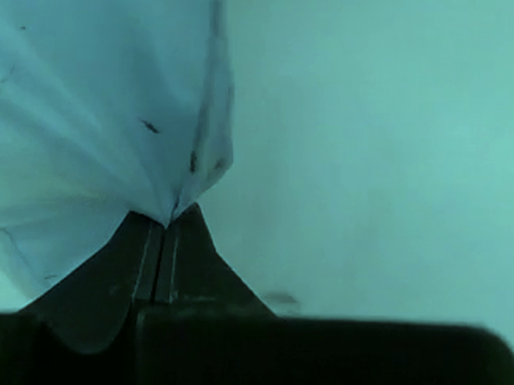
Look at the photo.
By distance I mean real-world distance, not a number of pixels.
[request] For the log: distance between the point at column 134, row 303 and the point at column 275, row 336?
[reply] about 5.2 centimeters
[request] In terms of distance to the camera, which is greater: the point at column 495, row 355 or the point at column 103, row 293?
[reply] the point at column 103, row 293
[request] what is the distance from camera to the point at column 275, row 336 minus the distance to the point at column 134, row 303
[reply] about -4.9 centimeters
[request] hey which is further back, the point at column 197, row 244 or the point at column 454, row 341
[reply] the point at column 197, row 244
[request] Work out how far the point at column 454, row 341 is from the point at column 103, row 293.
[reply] about 6.1 centimeters
